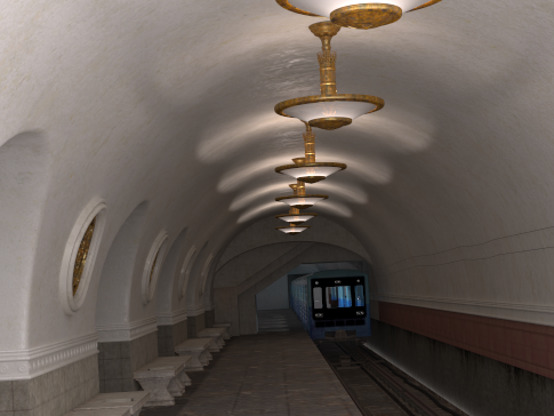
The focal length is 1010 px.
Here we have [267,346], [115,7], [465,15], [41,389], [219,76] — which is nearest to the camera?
[115,7]

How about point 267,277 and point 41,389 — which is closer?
point 41,389

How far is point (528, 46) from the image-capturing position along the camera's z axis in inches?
333

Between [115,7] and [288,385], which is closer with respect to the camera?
[115,7]

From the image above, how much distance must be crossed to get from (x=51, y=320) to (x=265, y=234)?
23.8 m

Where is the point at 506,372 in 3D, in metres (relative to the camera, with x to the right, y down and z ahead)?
(3.60, 2.56, 15.61)

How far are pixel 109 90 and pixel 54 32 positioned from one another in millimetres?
1922

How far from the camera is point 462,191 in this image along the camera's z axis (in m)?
15.1

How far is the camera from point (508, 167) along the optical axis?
12.1 m

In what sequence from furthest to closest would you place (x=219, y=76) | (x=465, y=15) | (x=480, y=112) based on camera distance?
(x=480, y=112) > (x=219, y=76) > (x=465, y=15)

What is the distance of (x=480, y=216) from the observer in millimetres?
15040

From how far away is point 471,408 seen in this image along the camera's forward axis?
18672 millimetres

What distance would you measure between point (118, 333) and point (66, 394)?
4537mm

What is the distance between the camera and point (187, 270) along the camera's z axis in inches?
899

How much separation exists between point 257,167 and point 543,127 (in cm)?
948

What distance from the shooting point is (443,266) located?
65.6 feet

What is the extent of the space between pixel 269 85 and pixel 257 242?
71.5 ft

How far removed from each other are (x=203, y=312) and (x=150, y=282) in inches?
510

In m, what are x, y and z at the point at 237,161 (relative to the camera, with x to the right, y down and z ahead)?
(-0.66, -0.76, 16.99)

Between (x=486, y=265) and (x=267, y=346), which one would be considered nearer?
(x=486, y=265)

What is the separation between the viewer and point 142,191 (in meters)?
12.6

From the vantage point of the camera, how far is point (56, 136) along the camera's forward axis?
782 cm

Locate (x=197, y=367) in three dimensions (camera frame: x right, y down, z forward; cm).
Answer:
(-164, 327, 2066)
